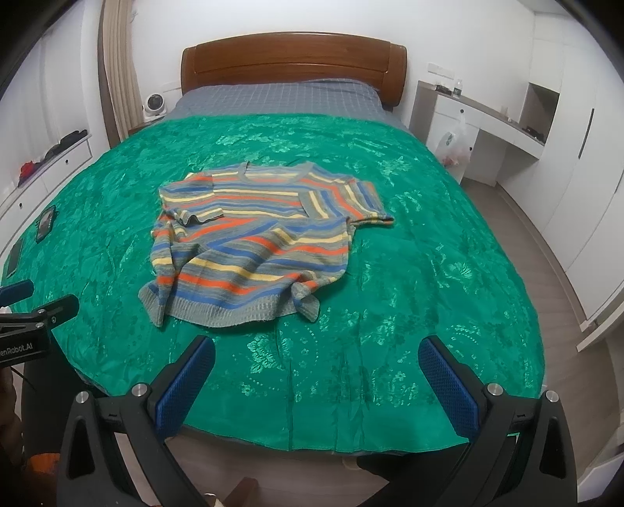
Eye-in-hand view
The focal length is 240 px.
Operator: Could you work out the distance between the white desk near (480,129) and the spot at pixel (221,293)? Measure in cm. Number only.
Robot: 196.6
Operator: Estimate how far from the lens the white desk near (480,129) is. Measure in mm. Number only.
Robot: 1241
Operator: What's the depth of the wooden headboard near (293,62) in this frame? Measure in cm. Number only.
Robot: 131.7
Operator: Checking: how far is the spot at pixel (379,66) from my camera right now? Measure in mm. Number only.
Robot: 1303
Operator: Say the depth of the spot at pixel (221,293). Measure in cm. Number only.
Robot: 28.1
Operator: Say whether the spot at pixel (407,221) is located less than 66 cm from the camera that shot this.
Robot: Yes
